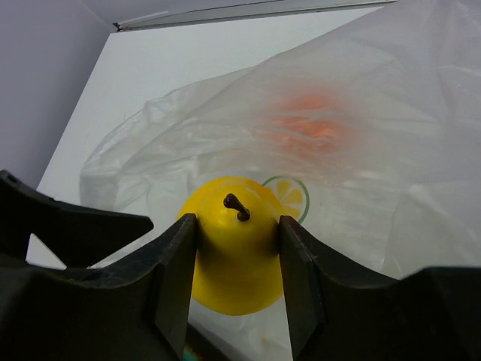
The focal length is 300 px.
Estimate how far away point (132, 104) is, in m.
0.530
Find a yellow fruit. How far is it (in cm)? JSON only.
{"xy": [237, 241], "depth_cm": 12.7}
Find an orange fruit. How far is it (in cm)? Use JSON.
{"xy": [307, 119], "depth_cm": 33.5}
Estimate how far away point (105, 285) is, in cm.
6.1
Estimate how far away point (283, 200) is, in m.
0.320
